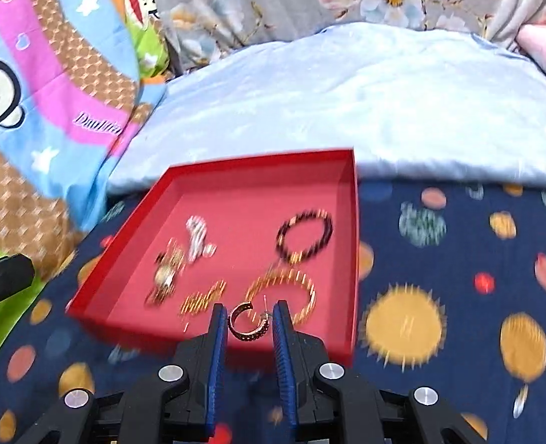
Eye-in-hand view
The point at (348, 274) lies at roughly 0.26 meters from the camera.
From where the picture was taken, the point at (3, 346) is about 0.26 meters away.
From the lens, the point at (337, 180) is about 0.36 meters away.
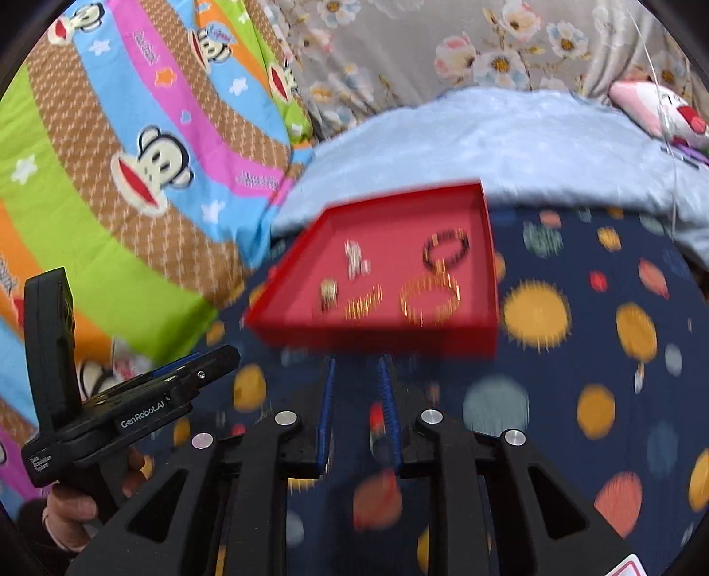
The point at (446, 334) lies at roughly 0.19 meters from the camera.
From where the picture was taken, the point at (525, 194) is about 0.30 meters away.
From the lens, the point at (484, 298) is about 0.24 meters away.
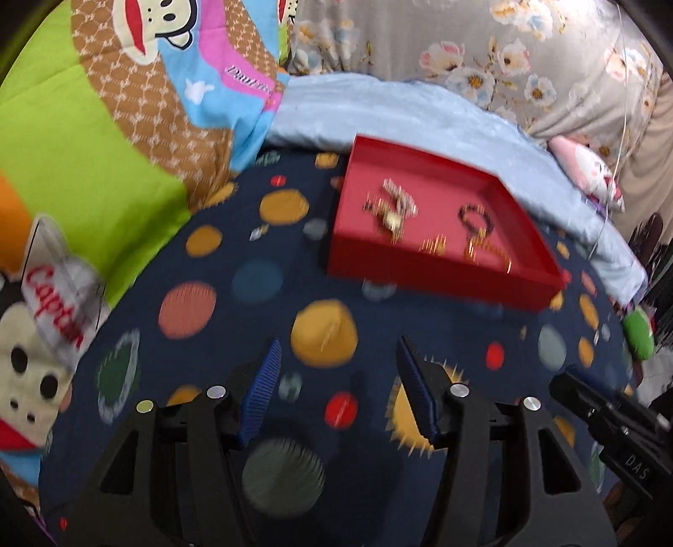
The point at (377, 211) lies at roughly 0.29 meters from the camera.
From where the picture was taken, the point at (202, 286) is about 0.19 meters away.
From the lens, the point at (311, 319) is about 0.19 meters away.
